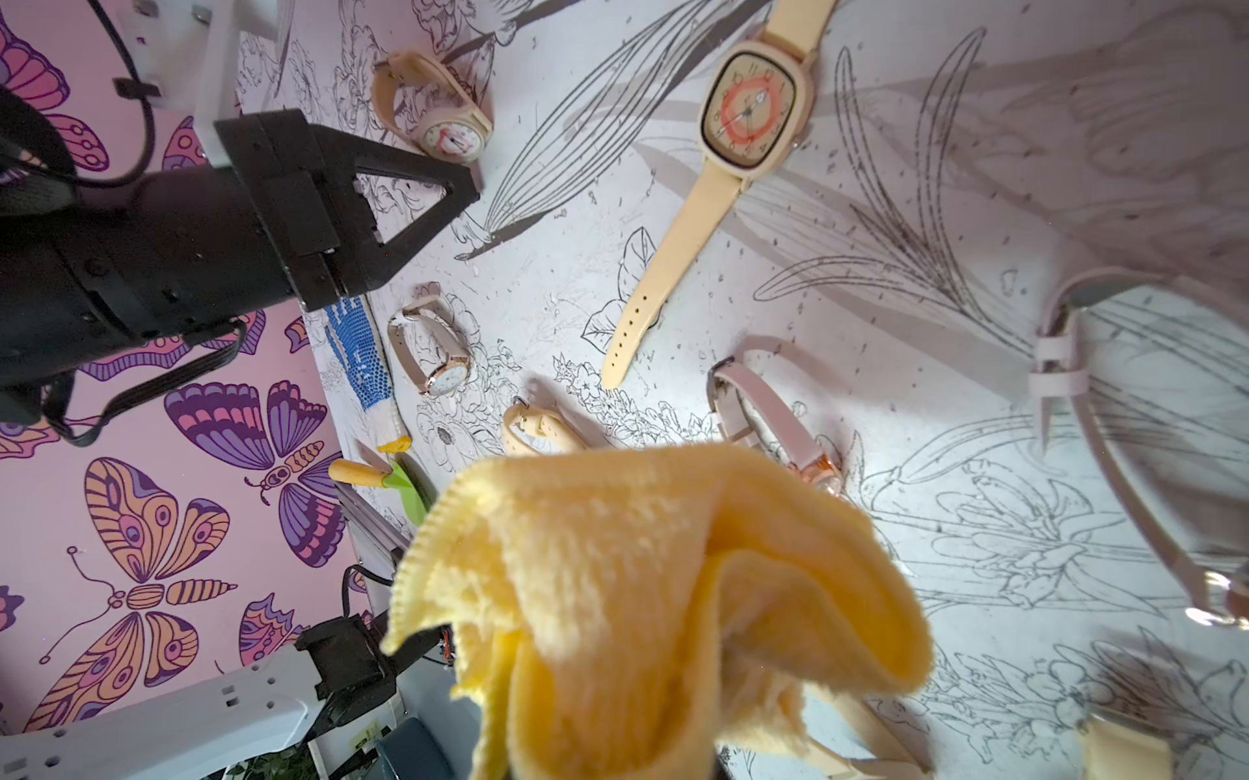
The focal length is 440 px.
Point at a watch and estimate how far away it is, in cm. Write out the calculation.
Position in the image: (453, 131)
Opposite edges: (381, 62), (476, 157)
Span in pixels = √((476 − 381)² + (157 − 62)²) = 134 px
Actual span ≈ 7.3 cm
Distance = focal length × actual span / span in pixels = 440 × 7.3 / 134 = 24.0 cm
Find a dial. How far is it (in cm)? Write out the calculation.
Position in the image: (752, 95)
Opposite edges: (711, 92), (783, 128)
Span in pixels = √((783 − 711)² + (128 − 92)²) = 80 px
Actual span ≈ 2.7 cm
Distance = focal length × actual span / span in pixels = 440 × 2.7 / 80 = 14.8 cm
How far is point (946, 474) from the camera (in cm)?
14.0
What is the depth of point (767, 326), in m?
0.164
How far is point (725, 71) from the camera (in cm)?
14.1
